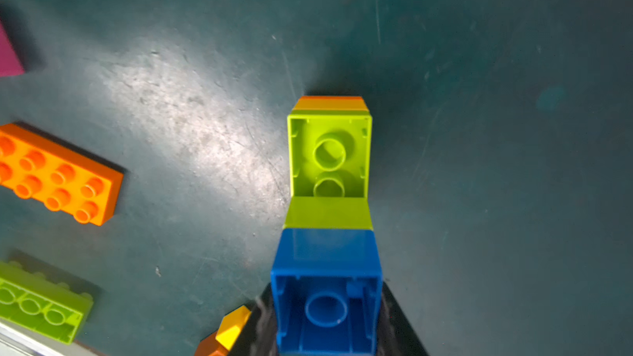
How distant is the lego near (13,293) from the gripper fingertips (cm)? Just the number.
22.2

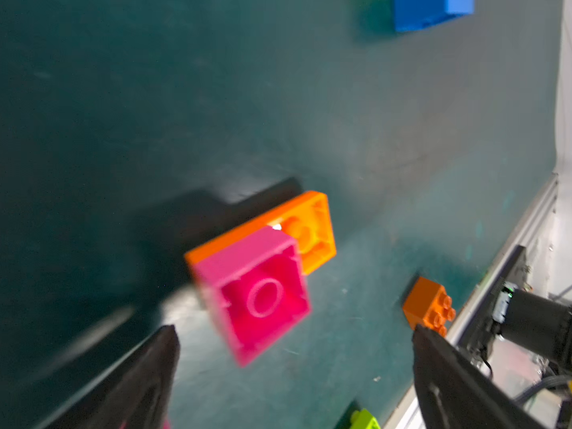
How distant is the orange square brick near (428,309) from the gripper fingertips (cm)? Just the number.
14.5

